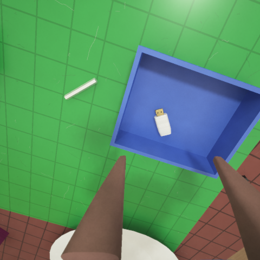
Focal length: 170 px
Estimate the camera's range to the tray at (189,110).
175 mm.
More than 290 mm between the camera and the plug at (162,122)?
No.
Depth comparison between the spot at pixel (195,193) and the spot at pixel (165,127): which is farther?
The spot at pixel (195,193).
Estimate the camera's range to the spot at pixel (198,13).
141 mm.
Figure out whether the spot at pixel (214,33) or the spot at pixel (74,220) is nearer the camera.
The spot at pixel (214,33).
